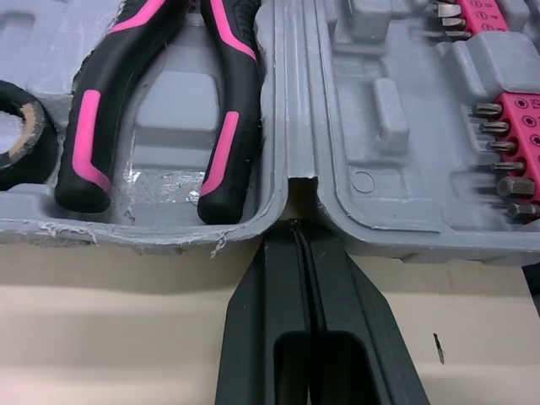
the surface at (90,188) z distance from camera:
83 millimeters
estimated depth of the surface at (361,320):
61 millimeters
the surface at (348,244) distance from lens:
88 millimeters
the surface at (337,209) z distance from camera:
86 millimeters
